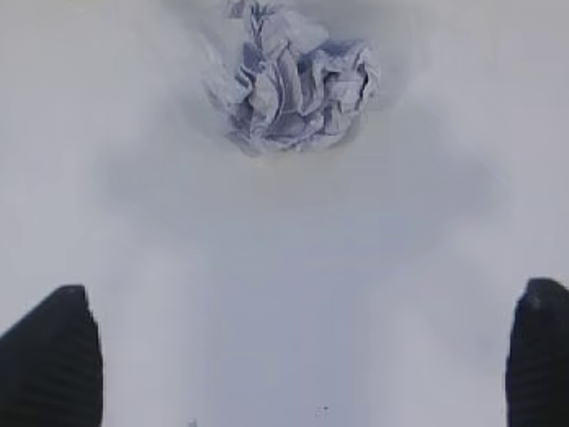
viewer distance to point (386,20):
0.355 m
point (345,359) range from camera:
0.337 m
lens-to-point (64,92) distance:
0.374 m
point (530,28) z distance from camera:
0.345 m
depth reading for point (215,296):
0.349 m
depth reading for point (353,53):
0.326 m
